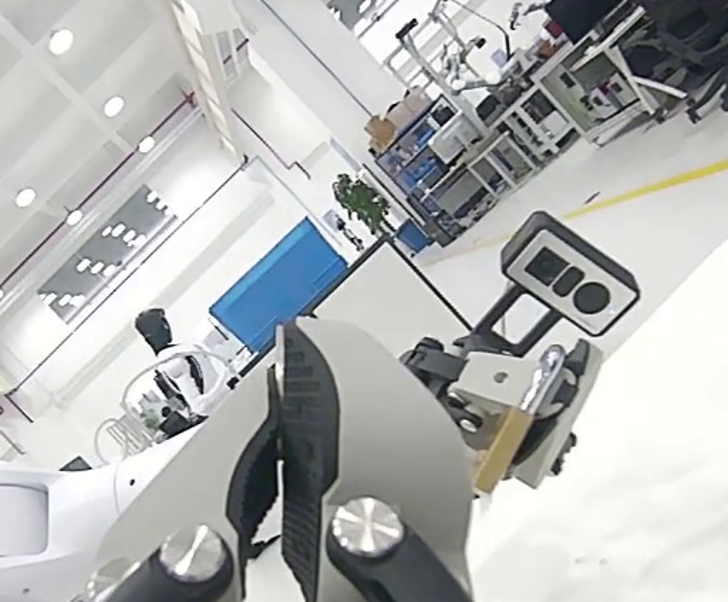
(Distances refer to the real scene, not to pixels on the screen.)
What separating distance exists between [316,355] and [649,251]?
10.749ft

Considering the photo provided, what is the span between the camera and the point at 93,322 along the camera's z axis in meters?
6.150

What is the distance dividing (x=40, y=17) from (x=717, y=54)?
4051 mm

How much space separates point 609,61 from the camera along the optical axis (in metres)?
4.614

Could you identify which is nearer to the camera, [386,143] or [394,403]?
[394,403]

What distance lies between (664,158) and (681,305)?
372.5cm

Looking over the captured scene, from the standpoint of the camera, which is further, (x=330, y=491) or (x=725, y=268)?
(x=725, y=268)

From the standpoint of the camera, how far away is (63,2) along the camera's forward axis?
14.840 ft

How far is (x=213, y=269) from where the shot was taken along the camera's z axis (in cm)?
643.5

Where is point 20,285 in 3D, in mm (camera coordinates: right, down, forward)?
(-3282, -175, 6267)

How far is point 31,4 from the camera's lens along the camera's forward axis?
4.295 metres

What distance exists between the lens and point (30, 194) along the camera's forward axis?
5.926m

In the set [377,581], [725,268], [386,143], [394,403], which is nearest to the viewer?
[377,581]

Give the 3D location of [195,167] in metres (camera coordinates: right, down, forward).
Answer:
(-1.602, -1.300, 6.678)

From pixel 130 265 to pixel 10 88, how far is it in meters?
2.066

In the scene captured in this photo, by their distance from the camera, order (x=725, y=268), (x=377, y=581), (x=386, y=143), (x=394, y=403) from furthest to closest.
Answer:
(x=386, y=143)
(x=725, y=268)
(x=394, y=403)
(x=377, y=581)

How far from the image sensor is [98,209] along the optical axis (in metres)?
6.484

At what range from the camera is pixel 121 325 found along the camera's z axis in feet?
20.171

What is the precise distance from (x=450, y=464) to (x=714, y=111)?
4.524 meters

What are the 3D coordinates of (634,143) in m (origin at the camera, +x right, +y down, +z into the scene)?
(1.724, -0.989, 4.825)

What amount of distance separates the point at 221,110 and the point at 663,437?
6254 millimetres

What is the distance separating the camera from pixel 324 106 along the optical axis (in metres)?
5.624

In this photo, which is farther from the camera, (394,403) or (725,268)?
(725,268)
